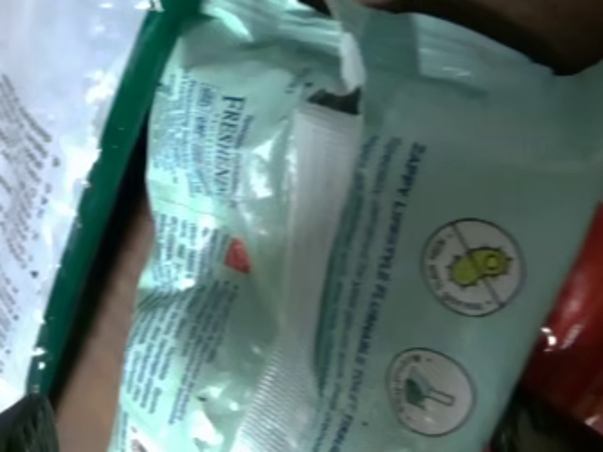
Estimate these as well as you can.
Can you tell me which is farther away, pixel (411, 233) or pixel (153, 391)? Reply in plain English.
Between pixel (411, 233) and pixel (153, 391), the greater distance from the camera belongs to pixel (153, 391).

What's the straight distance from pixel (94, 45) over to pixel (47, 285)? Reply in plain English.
In the real scene, pixel (94, 45) and pixel (47, 285) are separated by 2.4 inches, point to point.

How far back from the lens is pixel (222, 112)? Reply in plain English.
From the look of it, pixel (222, 112) is 3.9 inches from the camera.

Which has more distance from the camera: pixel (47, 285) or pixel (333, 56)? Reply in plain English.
Of pixel (333, 56) and pixel (47, 285), the one with the larger depth is pixel (47, 285).

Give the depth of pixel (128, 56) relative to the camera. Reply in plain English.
From the look of it, pixel (128, 56) is 4.3 inches from the camera.

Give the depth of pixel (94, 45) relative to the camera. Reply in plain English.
Pixel (94, 45) lies at roughly 4.3 inches from the camera.

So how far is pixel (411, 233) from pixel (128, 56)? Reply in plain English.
In the real scene, pixel (411, 233) and pixel (128, 56) are separated by 2.5 inches, point to point.

